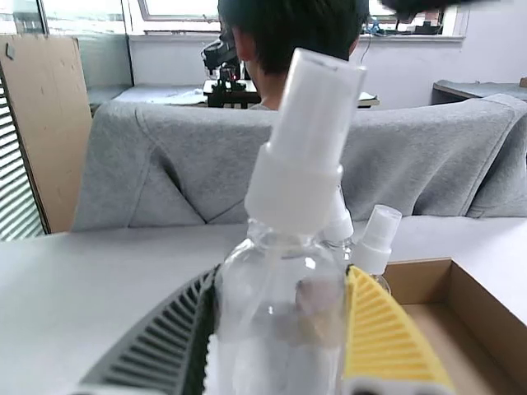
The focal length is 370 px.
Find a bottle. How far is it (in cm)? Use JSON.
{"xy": [372, 251], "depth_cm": 24.3}
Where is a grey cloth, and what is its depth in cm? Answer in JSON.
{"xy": [165, 164], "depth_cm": 38.8}
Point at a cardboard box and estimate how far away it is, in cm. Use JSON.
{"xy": [476, 336], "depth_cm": 32.5}
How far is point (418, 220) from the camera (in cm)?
51.8
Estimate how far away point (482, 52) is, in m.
2.194
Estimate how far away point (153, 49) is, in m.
1.900
